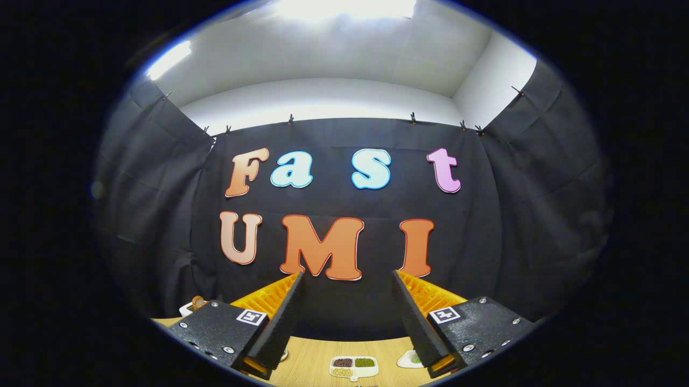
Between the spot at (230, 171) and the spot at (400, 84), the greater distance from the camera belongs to the spot at (400, 84).
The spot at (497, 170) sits 62 cm from the camera.
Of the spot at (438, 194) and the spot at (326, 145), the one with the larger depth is the spot at (326, 145).
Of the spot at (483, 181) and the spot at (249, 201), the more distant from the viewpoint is the spot at (249, 201).
